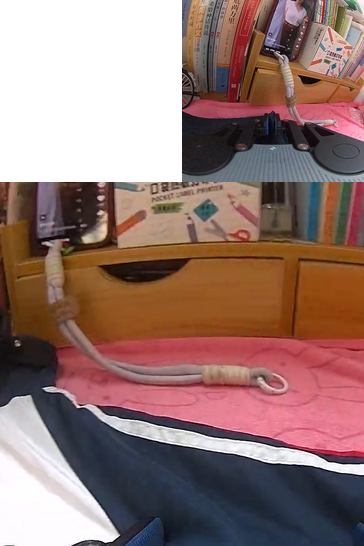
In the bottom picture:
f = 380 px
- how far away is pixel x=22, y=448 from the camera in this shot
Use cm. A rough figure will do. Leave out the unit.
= 18
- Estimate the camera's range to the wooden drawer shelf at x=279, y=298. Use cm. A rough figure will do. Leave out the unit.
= 30
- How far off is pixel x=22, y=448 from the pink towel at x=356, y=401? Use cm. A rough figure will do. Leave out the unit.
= 20
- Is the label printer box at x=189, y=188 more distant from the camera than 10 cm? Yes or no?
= yes
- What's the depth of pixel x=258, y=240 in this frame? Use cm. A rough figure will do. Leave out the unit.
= 29
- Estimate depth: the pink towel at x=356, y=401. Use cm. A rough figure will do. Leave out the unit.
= 23
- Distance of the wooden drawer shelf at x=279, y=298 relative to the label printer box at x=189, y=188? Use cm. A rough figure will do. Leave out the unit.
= 12
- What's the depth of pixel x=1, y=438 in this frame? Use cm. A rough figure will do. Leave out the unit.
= 18
